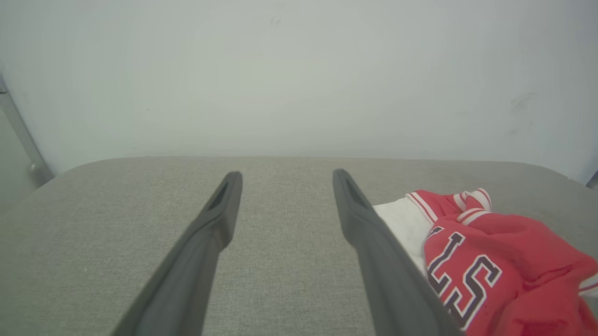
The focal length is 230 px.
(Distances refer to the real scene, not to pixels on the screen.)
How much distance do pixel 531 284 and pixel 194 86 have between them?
0.652 m

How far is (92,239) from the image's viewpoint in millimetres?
259

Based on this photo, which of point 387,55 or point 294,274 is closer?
point 294,274

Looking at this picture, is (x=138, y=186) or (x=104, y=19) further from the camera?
(x=104, y=19)

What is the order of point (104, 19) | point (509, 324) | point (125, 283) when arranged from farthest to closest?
point (104, 19) > point (125, 283) > point (509, 324)

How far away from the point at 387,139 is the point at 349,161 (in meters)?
0.259

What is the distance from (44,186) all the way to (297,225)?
43.0 centimetres

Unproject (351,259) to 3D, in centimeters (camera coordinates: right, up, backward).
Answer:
(6.0, -11.0, -25.5)

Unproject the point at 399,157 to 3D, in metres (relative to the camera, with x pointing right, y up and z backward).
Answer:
(0.314, 0.011, -0.700)

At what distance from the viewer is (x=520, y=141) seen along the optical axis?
0.709 m

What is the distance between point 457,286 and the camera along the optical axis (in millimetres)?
202

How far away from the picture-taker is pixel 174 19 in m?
0.485

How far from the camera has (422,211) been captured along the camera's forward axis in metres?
0.330

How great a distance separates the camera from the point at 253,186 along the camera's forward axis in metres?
0.365

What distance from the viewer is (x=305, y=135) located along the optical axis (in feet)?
2.091

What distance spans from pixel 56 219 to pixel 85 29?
0.443 m

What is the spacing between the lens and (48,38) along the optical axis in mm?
476

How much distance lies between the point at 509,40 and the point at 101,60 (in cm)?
101.0

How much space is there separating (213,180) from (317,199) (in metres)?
0.174

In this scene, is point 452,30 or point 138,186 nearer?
point 138,186

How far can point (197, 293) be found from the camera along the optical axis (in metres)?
0.061

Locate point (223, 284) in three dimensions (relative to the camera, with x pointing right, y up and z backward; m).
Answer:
(-0.072, -0.121, -0.221)

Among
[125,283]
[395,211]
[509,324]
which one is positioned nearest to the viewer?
[509,324]
